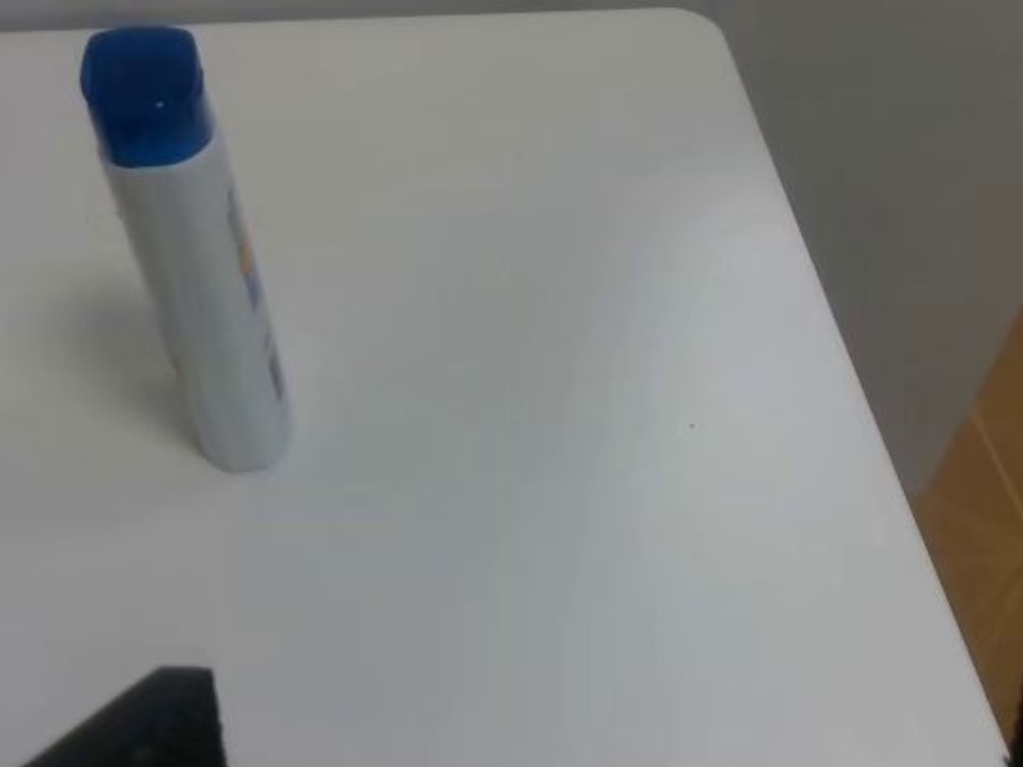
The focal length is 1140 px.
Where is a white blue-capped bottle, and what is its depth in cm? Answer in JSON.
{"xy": [143, 80], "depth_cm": 33.2}
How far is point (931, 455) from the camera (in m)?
1.353
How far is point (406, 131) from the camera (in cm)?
58.9
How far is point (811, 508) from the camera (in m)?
0.455
